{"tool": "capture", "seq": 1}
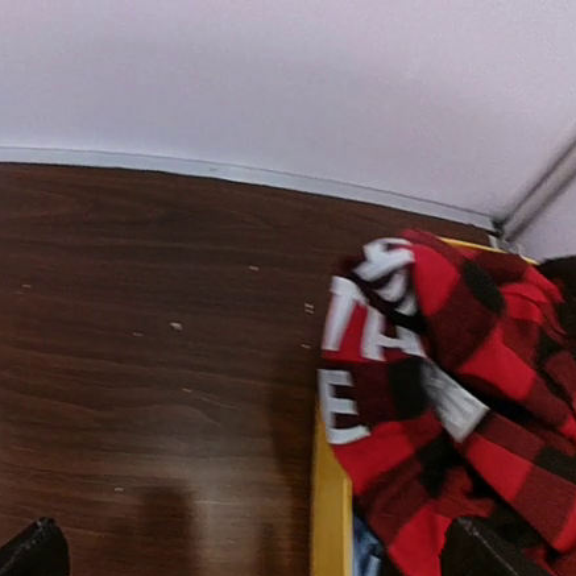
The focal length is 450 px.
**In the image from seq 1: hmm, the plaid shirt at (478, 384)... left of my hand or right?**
right

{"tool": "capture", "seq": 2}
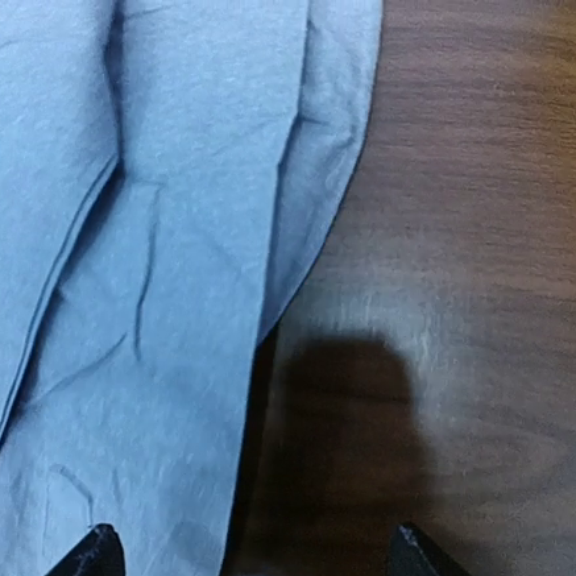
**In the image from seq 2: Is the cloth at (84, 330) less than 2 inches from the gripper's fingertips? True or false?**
false

